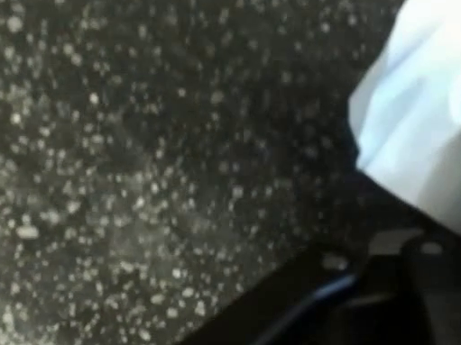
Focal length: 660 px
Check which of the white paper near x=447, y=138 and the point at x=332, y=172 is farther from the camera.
The point at x=332, y=172.

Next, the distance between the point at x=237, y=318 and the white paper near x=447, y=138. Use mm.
62 mm.

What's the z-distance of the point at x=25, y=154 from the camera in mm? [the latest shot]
181 mm.

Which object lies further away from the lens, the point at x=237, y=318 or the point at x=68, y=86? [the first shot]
The point at x=68, y=86.

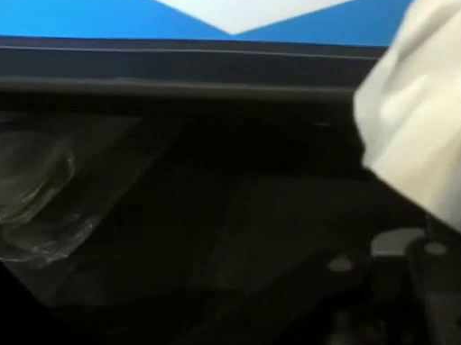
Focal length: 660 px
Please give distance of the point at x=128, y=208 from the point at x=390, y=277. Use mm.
366 mm.

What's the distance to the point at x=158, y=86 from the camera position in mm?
262 mm.

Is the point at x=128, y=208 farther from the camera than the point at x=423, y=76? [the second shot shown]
Yes.

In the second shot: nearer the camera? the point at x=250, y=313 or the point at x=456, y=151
The point at x=250, y=313.

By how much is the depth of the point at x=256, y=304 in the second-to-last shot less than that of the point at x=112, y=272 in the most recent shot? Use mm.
377 mm.

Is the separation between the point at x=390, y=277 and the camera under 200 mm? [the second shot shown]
Yes.

